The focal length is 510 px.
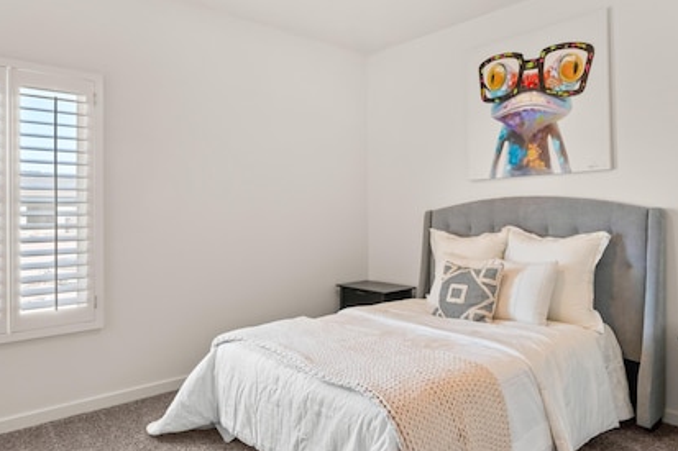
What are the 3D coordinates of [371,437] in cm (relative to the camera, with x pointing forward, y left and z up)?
(174, -11, -73)

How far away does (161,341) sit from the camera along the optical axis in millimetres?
3387

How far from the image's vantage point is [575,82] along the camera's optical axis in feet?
10.6

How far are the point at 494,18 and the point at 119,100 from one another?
104 inches

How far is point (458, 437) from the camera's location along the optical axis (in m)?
1.81

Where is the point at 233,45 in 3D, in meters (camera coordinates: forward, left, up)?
(3.71, 0.77, 1.31)

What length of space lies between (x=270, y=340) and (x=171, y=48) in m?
2.13

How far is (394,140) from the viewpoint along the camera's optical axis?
4.41 m

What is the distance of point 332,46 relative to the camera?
4374mm

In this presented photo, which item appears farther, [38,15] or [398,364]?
[38,15]

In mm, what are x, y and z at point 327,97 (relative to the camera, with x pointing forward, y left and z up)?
(4339, 99, 1088)

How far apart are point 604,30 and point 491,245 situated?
146 cm

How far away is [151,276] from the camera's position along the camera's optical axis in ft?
10.9

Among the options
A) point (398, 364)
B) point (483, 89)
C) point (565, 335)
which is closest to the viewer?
point (398, 364)

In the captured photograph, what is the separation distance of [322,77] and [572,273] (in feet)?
8.29

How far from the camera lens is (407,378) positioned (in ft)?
6.31

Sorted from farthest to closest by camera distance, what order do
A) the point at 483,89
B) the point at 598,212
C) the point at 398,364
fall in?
the point at 483,89 → the point at 598,212 → the point at 398,364

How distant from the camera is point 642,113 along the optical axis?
3.00 m

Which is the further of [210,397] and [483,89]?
[483,89]

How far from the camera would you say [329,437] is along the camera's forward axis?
75.2 inches

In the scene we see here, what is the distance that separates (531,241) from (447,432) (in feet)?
5.69

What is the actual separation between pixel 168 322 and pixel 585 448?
8.48ft

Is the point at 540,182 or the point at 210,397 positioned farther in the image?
the point at 540,182
